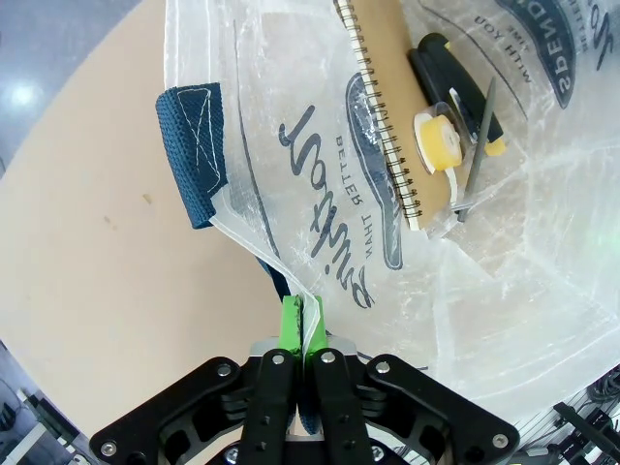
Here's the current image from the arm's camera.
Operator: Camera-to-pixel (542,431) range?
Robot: 58.8 cm
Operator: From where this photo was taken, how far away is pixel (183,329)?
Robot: 38.0 cm
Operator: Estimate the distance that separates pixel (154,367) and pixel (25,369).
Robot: 26.2 cm
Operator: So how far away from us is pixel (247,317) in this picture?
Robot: 37.8 cm
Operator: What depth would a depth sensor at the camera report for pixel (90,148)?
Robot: 34.2 cm
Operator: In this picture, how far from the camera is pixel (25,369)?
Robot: 39.7 cm
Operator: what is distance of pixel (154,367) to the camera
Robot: 38.9 cm
